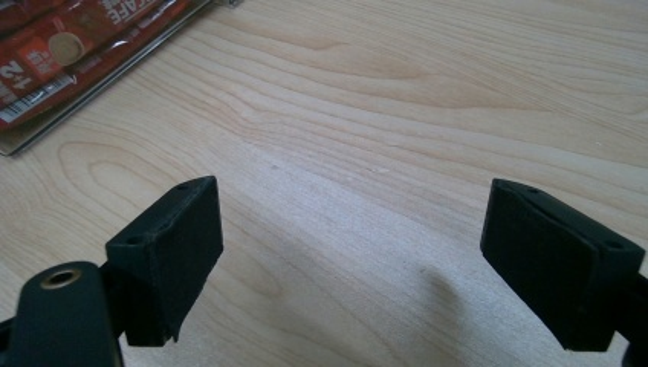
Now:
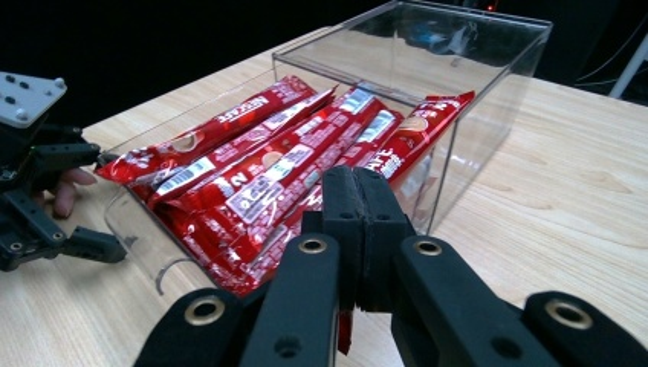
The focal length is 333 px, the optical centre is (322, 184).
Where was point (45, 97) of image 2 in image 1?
out of view
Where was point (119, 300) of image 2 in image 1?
out of view
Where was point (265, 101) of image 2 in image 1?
out of view
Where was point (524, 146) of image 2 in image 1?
out of view
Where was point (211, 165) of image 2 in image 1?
out of view
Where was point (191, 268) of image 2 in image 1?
out of view
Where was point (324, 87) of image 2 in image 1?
out of view
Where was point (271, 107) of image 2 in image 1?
out of view
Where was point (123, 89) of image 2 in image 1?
out of view
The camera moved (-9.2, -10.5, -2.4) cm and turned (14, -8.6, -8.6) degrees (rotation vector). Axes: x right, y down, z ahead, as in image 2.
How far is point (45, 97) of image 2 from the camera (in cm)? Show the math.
In image 1: out of view, so can't triangulate
Depth by eye ≈ 22.4 cm
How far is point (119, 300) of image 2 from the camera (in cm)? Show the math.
In image 1: out of view, so can't triangulate
Depth by eye ≈ 23.7 cm
